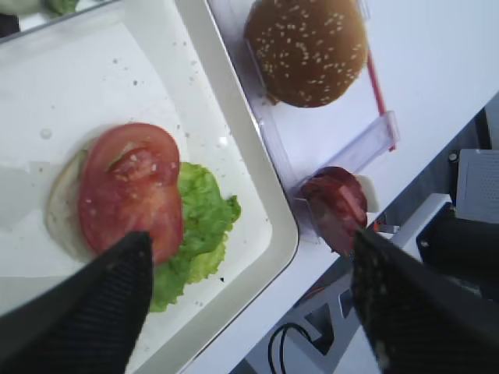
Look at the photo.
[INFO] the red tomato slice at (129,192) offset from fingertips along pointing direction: 11.0 centimeters.
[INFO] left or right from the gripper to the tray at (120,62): Left.
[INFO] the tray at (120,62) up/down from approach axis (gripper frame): Up: 4.4 centimeters.
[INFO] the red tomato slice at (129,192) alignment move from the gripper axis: Left: 7.4 centimeters, down: 2.8 centimeters.
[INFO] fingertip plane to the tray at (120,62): 15.4 centimeters.
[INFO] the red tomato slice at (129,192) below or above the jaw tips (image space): Above.
